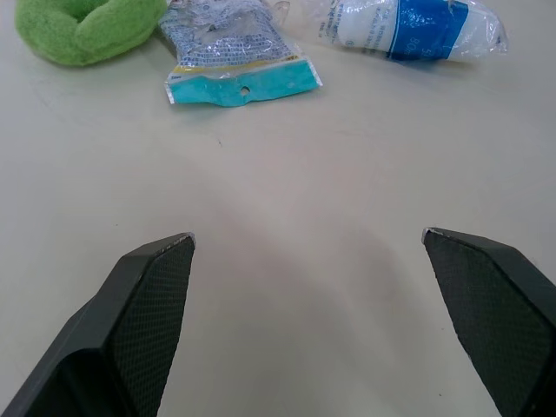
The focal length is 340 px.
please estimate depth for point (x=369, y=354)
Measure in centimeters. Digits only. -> 11.2
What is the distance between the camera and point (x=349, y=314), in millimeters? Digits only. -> 119
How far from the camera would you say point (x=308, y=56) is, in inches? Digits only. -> 8.0
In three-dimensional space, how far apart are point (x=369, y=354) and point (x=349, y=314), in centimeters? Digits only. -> 1.4
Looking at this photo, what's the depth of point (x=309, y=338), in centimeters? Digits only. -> 11.3
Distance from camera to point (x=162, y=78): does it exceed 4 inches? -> Yes.
